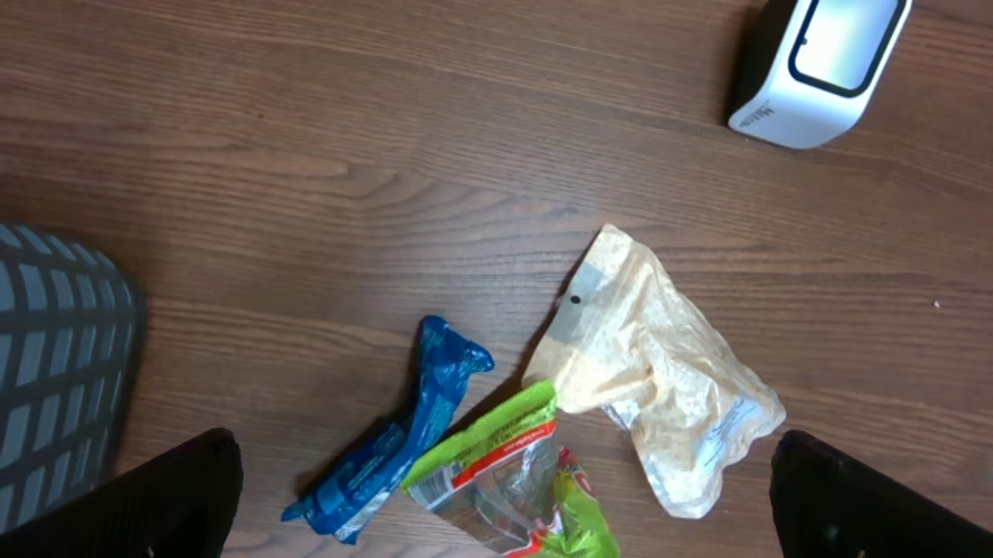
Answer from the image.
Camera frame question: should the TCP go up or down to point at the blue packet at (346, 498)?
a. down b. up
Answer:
a. down
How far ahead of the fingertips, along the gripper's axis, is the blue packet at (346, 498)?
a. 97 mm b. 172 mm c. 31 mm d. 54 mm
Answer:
b. 172 mm
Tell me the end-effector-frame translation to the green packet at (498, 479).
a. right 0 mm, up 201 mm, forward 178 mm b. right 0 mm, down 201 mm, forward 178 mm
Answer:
b. right 0 mm, down 201 mm, forward 178 mm
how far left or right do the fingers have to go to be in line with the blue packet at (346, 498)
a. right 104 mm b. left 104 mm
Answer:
b. left 104 mm
